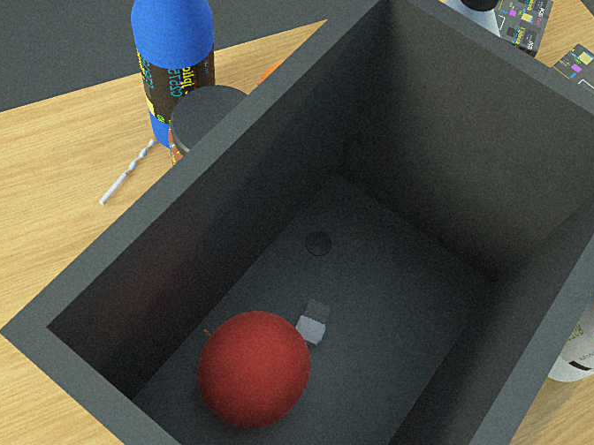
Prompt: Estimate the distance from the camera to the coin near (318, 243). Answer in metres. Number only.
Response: 0.530

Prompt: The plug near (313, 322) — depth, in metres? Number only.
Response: 0.485

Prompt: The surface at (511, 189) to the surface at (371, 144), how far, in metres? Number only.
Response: 0.120

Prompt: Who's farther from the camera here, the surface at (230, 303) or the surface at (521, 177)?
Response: surface at (230, 303)

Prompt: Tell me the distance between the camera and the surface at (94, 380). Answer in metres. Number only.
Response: 0.255

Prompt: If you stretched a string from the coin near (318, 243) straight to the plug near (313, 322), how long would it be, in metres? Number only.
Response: 0.077

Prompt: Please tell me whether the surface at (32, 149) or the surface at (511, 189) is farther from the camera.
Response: surface at (32, 149)

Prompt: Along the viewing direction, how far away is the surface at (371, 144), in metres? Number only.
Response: 0.499

